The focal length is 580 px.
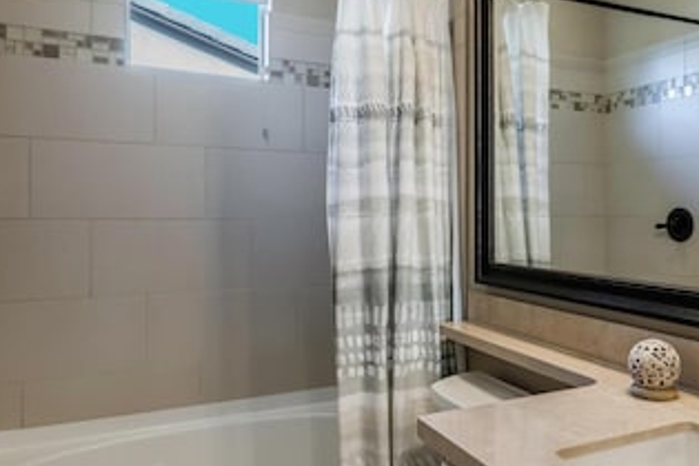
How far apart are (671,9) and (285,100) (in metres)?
1.70

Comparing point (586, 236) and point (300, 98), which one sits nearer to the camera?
point (586, 236)

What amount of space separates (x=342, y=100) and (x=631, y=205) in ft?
3.12

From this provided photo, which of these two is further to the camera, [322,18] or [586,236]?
[322,18]

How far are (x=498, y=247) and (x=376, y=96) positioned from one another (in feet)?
2.02

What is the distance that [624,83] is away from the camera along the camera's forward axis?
1365 millimetres

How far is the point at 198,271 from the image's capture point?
252cm

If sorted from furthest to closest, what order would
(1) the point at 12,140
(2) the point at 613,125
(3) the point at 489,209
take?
1. (1) the point at 12,140
2. (3) the point at 489,209
3. (2) the point at 613,125

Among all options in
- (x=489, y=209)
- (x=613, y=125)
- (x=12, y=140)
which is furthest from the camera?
(x=12, y=140)

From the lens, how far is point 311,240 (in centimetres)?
264

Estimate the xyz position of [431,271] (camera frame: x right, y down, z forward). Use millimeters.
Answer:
(285, 128, 1904)

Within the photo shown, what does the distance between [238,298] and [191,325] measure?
201mm

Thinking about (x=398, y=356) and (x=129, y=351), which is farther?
(x=129, y=351)

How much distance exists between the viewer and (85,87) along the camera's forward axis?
95.0 inches

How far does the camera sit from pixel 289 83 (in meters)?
2.60

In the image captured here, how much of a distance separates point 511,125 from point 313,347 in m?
1.39

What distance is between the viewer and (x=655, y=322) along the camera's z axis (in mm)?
1162

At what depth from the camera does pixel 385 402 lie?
6.13 feet

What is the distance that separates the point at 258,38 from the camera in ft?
8.60

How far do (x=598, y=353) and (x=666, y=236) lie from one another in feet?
1.10

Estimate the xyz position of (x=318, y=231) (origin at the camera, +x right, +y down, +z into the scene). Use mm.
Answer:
(-108, -6, 2645)

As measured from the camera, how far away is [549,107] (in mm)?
1629

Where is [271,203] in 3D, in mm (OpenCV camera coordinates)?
(-299, -129, 2592)
